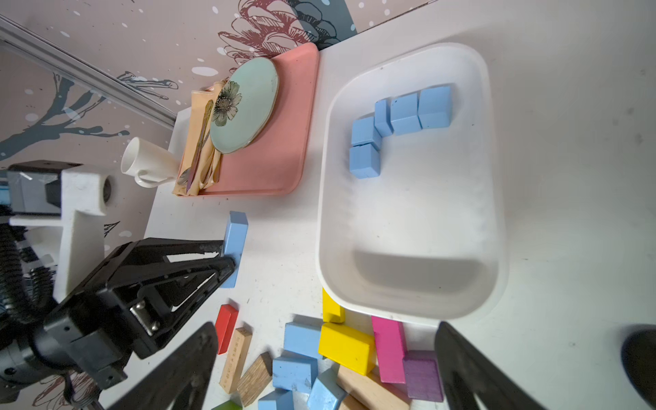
Is the white tray at (411, 244) sitting left or right of the fingertips?
(a) right (b) left
Answer: a
how far r the fingers from the pink tray at (263, 169)
(a) 18.5 centimetres (b) 9.6 centimetres (c) 35.7 centimetres (d) 5.0 centimetres
Answer: c
Does the TCP fall short of the white tray at (411, 244) after 7 centimetres along its heading?
(a) No (b) Yes
Answer: b
